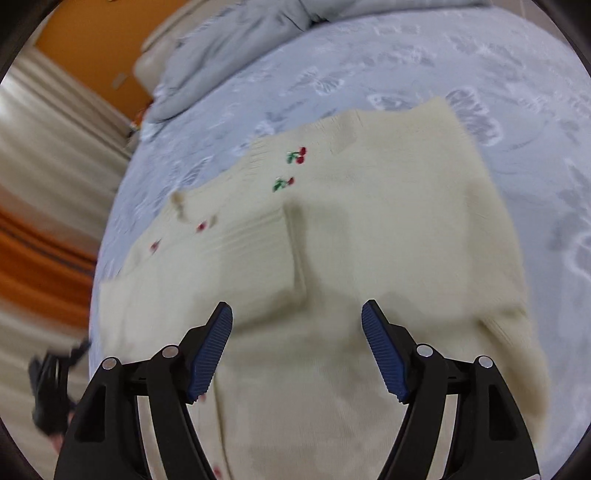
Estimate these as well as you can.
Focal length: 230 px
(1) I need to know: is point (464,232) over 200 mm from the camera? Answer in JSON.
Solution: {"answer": false}
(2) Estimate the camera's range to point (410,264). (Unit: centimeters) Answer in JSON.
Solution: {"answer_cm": 12.1}
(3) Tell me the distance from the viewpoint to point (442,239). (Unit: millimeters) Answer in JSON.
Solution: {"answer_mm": 119}
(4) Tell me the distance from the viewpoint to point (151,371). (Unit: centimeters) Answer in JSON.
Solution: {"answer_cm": 6.0}
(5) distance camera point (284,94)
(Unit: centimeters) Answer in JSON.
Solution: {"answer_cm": 27.5}
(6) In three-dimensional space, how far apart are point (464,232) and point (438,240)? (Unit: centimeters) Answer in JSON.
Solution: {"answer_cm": 1.9}
